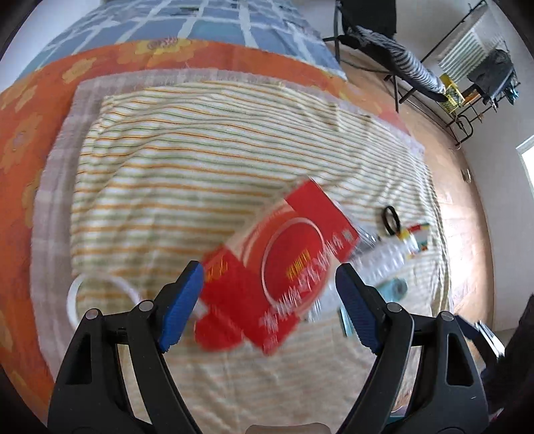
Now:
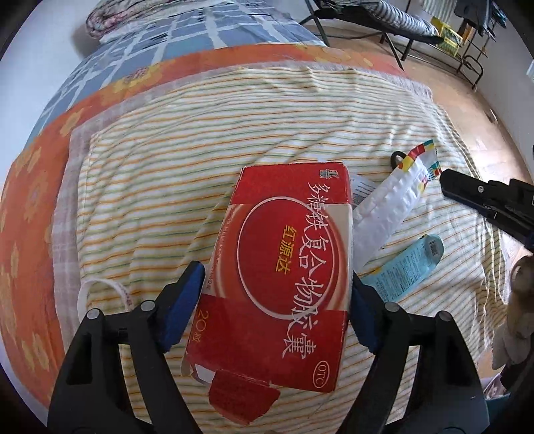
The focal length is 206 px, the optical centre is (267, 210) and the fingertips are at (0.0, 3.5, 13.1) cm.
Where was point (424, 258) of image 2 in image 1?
[392, 295]
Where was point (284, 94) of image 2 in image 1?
[312, 125]
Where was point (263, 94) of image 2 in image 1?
[294, 119]
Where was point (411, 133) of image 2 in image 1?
[401, 189]
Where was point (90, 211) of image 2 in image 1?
[93, 189]
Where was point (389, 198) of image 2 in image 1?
[385, 256]
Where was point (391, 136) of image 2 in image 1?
[387, 189]
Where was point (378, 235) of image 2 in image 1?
[369, 280]
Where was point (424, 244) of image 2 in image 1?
[394, 284]
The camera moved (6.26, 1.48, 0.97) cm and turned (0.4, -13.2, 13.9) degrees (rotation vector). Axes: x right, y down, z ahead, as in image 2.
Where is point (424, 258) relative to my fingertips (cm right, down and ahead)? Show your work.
Match in image 1: (392, 295)
Lens distortion: too large to triangulate
Depth ≈ 14.3 cm
Right of the camera ≈ 14.2 cm
Down from the camera ≈ 4.4 cm
Offset = (right, down, depth) − fingertips = (14.2, 4.4, 14.3) − (0.0, 3.5, 13.1) = (14.2, 0.9, 1.2) cm
Between the fingers? no
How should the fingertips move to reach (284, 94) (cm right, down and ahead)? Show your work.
Match in image 1: (312, 125)
Lens distortion: significant, but it mostly cancels in the depth
With the camera's turn undone = (312, 125) rotated by (-0.4, 13.2, -13.9) degrees = (341, 106)
Disparity in x = 341 − 284 = 57 px
Pixels from centre = 341 − 267 = 74 px
Depth = (focal length × move right − pixels from centre × move ahead) ÷ disparity = (206 × 6.26 − 74 × 0.97) ÷ 57 = (1289.56 − 71.78) ÷ 57 = 1217.78 ÷ 57 = 21.4 cm
Right of the camera ≈ 2.0 cm
Down from the camera ≈ -13.6 cm
Offset = (right, down, depth) − fingertips = (2.0, -13.6, 21.4) − (0.0, 3.5, 13.1) = (2.0, -17.1, 8.3) cm
Between the fingers? no
